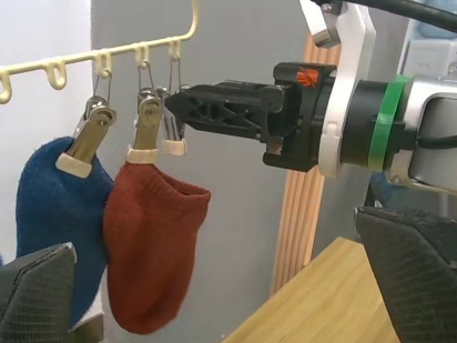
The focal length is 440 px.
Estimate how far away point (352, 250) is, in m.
0.640
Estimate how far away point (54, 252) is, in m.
0.099
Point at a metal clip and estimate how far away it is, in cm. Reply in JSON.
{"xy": [99, 115], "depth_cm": 23.9}
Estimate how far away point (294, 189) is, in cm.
60.9
